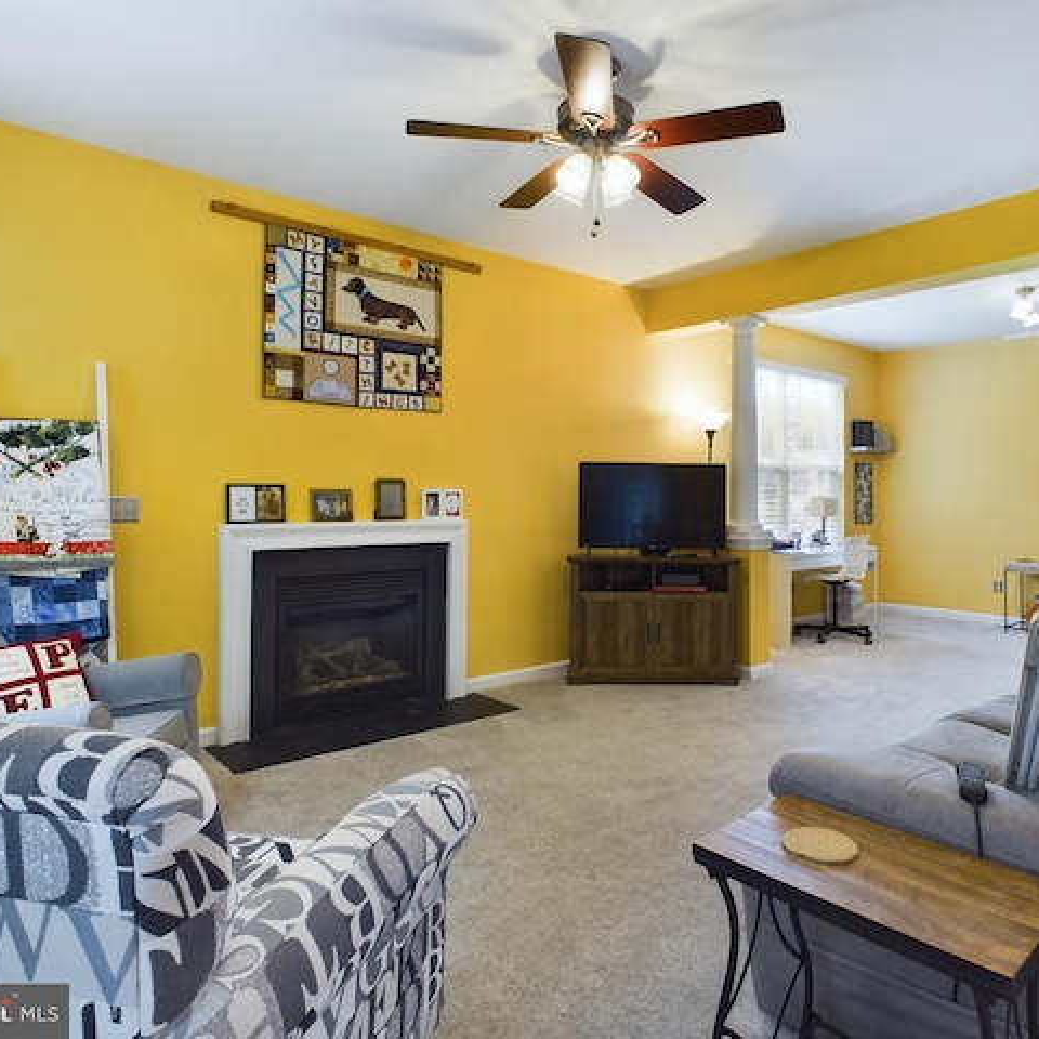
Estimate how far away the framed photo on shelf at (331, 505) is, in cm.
382.8
